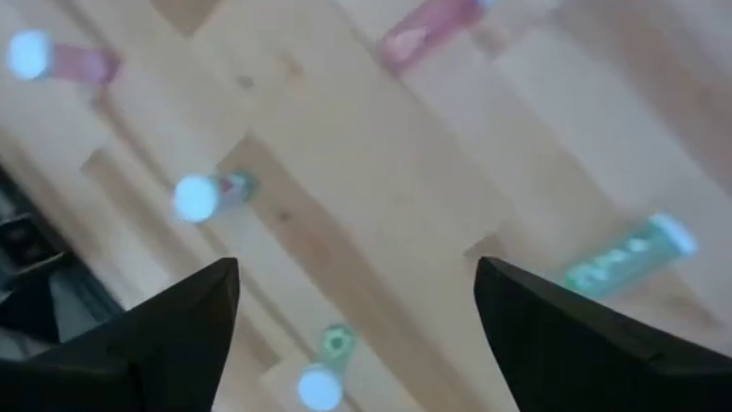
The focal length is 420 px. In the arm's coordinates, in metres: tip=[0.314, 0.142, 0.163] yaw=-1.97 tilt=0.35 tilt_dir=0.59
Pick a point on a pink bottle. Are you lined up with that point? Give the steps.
Pink bottle: at (451, 11)
Spot straight below the gripper: (413, 190)
Offset right in the image ≈ 0.018 m
Offset up in the image ≈ 0.104 m
Image right, in the arm's axes = (cos(yaw), sin(yaw)) = (cos(-1.97), sin(-1.97)) = (-0.389, -0.921)
Image up, in the arm's axes = (-sin(yaw), cos(yaw)) = (0.921, -0.389)
Move = offset right * image right + offset up * image up = 0.018 * (-0.389, -0.921) + 0.104 * (0.921, -0.389) = (0.089, -0.057) m
New position = tip + move = (0.314, 0.142) + (0.089, -0.057) = (0.403, 0.085) m
Distance to move = sqrt(0.089^2 + (-0.057)^2) = 0.106 m
Lined up (within 0.02 m)? 0.106 >= 0.02, so no
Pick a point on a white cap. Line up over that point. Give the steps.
White cap: at (320, 383)
Spot straight below the gripper: (413, 190)
Offset right in the image ≈ -0.043 m
Offset up in the image ≈ -0.106 m
Image right, in the arm's axes = (cos(yaw), sin(yaw)) = (cos(-1.97), sin(-1.97)) = (-0.389, -0.921)
Image up, in the arm's axes = (-sin(yaw), cos(yaw)) = (0.921, -0.389)
Move = offset right * image right + offset up * image up = -0.043 * (-0.389, -0.921) + (-0.106) * (0.921, -0.389) = (-0.081, 0.081) m
New position = tip + move = (0.314, 0.142) + (-0.081, 0.081) = (0.233, 0.223) m
Distance to move = sqrt((-0.081)^2 + 0.081^2) = 0.115 m
Already lined up (within 0.02 m)? 0.115 >= 0.02, so no
